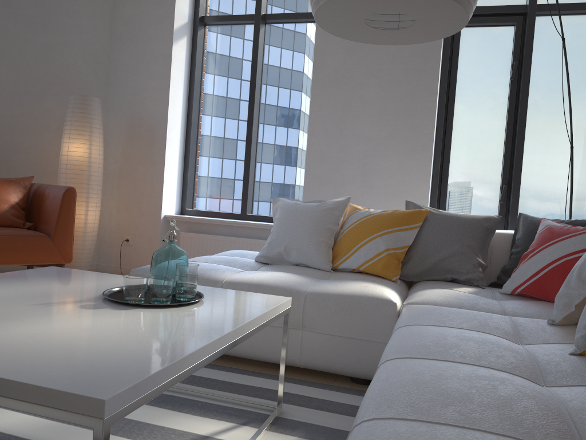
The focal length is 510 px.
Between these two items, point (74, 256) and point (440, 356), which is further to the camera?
point (74, 256)

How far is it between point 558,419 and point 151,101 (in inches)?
168

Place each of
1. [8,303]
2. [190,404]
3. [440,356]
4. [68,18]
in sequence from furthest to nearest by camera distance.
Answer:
1. [68,18]
2. [190,404]
3. [8,303]
4. [440,356]

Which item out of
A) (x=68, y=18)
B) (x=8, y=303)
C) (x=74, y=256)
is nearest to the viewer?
(x=8, y=303)

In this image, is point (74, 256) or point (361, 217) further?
point (74, 256)

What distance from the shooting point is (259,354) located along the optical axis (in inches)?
92.2

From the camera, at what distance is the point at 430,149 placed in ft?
12.7

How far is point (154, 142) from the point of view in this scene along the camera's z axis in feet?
15.0

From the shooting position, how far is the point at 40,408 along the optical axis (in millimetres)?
890

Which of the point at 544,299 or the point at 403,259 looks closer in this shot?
the point at 544,299

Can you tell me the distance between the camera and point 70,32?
4519 millimetres

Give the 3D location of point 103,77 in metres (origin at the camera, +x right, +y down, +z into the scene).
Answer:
(-1.75, -1.31, 4.67)

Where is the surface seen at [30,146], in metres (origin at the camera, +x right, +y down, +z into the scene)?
(-2.29, -0.64, 4.43)

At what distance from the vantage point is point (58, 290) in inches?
67.0

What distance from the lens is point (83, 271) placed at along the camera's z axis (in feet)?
7.00

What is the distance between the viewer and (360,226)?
2871 millimetres

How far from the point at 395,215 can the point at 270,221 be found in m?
1.93

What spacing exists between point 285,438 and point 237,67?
3.85 m

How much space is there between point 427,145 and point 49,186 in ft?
9.38

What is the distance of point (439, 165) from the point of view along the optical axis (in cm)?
419

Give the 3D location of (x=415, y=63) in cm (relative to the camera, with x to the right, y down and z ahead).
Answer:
(94, -120, 390)

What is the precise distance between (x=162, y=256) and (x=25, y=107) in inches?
135

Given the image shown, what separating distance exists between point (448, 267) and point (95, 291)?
180 cm
